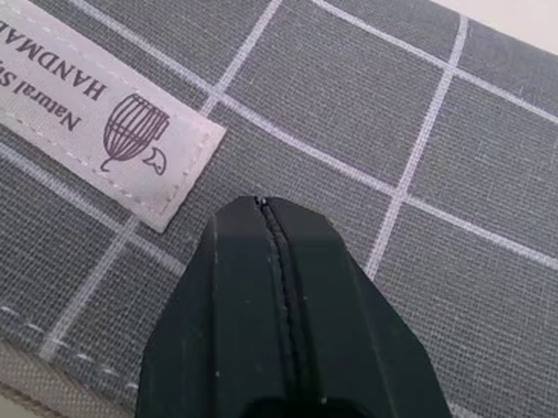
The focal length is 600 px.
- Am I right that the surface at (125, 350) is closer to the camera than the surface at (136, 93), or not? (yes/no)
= yes
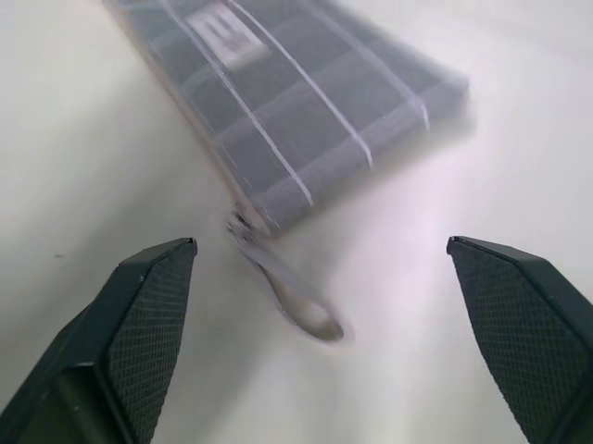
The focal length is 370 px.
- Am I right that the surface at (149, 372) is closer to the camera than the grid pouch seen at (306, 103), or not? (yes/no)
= yes
